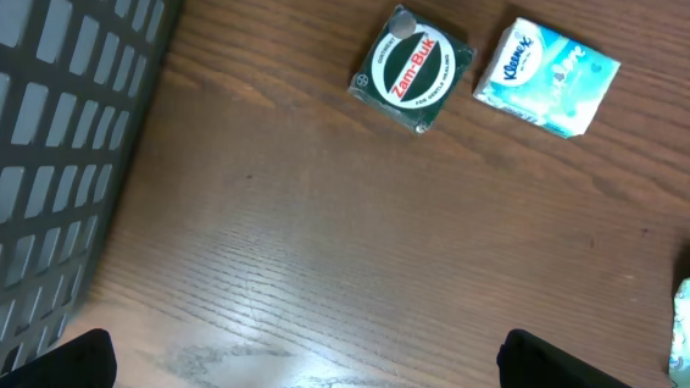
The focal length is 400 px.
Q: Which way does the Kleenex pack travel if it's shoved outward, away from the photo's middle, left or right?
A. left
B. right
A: B. right
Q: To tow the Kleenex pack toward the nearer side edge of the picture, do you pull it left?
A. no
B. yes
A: A. no
